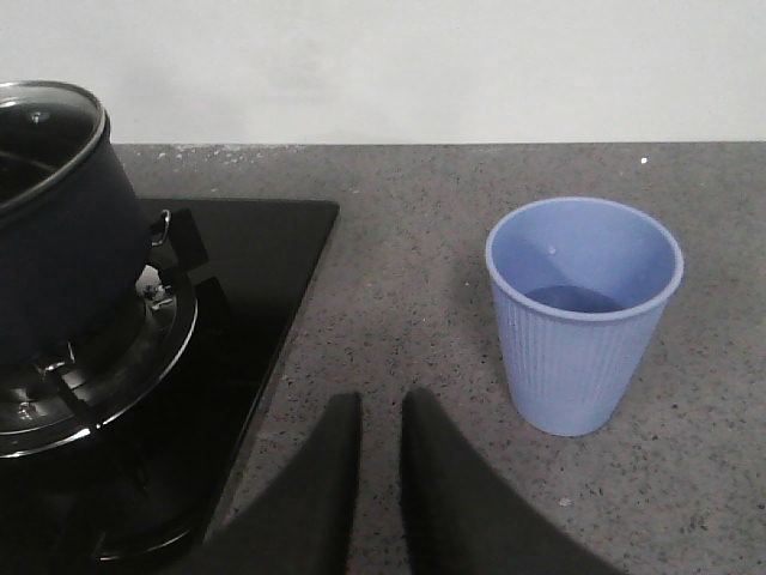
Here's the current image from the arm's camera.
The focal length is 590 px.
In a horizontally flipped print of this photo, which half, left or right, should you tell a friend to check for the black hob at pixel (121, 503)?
right
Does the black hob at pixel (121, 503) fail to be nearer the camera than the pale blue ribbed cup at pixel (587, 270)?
no
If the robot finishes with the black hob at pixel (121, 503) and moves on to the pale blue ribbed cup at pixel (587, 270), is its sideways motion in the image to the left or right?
right
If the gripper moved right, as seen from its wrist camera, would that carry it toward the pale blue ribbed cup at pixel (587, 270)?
yes
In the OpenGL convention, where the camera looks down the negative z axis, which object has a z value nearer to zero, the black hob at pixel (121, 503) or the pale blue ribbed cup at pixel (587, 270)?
the black hob
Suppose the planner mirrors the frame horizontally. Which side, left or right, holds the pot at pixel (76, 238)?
right
